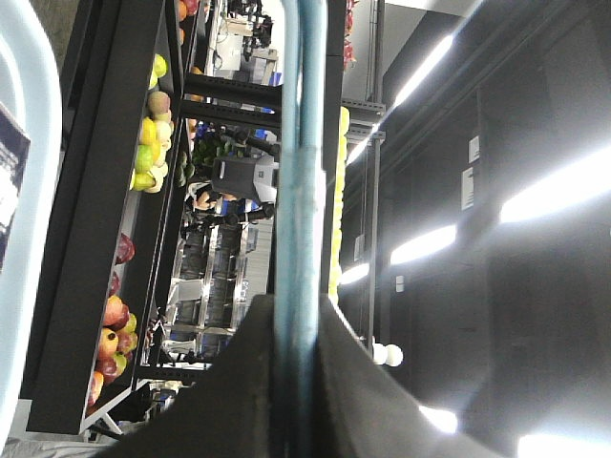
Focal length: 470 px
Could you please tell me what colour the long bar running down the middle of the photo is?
The long bar is light blue.

What's the camera's distance to point (110, 173), in centimeters? A rough figure will do.
108 centimetres.

I'd like the distance from the camera to the spot located at (304, 143). (in centimeters) A rough figure will do.
9 centimetres.

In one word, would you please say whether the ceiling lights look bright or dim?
Bright

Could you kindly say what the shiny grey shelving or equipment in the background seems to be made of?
It seems to be metal.

